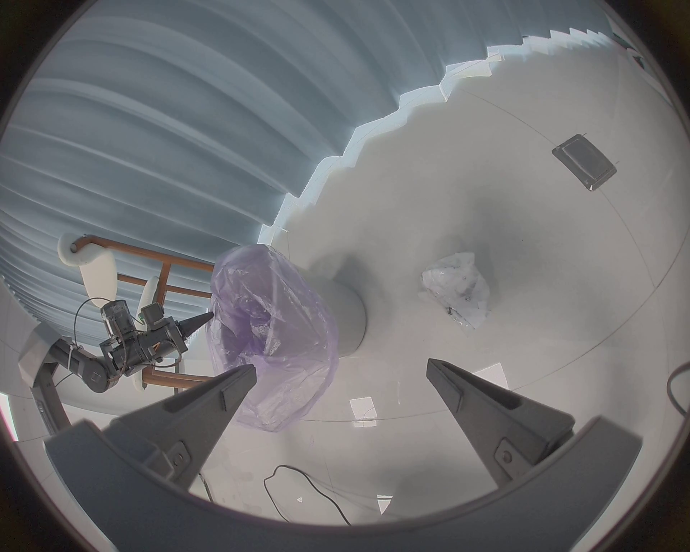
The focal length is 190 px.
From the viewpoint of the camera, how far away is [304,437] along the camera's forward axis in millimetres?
436

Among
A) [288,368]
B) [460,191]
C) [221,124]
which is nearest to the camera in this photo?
[288,368]

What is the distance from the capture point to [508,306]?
0.780 feet

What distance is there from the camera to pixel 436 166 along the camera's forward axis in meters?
0.373

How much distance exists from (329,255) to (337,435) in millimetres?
482

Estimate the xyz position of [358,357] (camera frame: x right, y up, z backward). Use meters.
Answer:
(0.031, -0.178, -0.395)

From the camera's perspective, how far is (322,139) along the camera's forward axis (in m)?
0.518

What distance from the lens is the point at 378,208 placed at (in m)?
0.459

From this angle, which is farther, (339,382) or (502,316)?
(339,382)

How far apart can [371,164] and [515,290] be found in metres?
0.502

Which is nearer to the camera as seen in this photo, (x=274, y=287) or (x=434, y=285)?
(x=274, y=287)

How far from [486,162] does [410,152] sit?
0.673 ft

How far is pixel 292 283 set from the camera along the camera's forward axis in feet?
0.743

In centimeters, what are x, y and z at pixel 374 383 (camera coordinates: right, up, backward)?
(6.3, -22.3, -35.5)

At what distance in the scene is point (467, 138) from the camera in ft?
1.076

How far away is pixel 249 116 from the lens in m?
0.428

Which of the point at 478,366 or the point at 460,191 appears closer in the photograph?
the point at 478,366

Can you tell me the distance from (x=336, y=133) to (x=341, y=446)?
35.78 inches

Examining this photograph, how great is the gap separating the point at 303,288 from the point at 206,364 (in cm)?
149.9

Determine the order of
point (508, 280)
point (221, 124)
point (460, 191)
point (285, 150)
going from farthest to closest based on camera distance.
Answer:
point (285, 150)
point (221, 124)
point (460, 191)
point (508, 280)

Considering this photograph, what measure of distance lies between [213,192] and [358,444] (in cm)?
87.9

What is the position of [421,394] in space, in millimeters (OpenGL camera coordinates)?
(141, -213, -291)

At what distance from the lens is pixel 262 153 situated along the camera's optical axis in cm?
50.9
